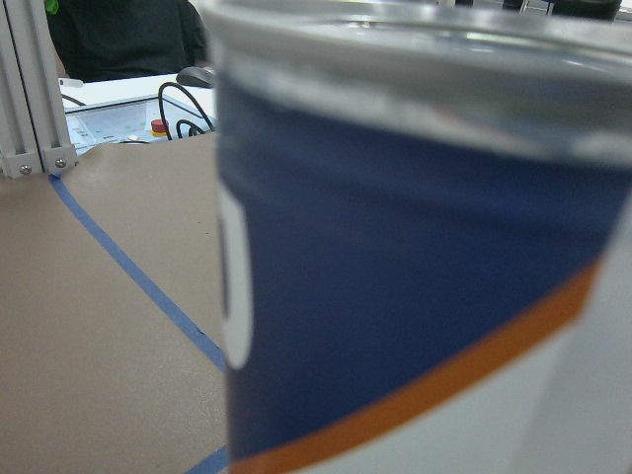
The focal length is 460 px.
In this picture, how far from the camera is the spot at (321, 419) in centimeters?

15.1 centimetres

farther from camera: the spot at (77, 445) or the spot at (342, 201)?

the spot at (77, 445)

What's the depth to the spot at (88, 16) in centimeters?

125.6 centimetres

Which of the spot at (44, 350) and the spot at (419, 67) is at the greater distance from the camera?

the spot at (44, 350)

